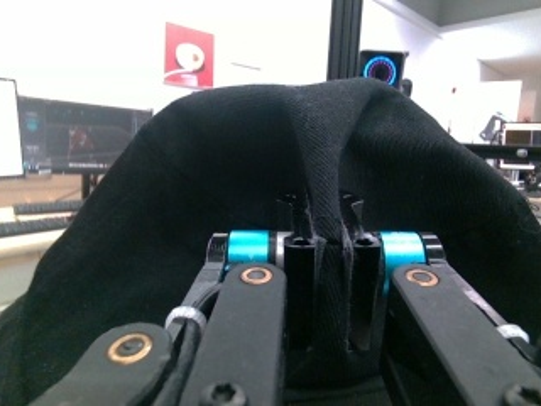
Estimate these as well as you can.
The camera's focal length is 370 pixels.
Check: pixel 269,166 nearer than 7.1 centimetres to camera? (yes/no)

no

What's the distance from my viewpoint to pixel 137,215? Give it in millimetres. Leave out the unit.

139

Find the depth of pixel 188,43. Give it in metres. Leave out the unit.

3.113

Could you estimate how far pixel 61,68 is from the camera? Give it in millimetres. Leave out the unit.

2547

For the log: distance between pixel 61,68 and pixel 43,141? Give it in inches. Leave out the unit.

52.4

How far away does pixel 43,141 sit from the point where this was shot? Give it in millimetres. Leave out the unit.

1515

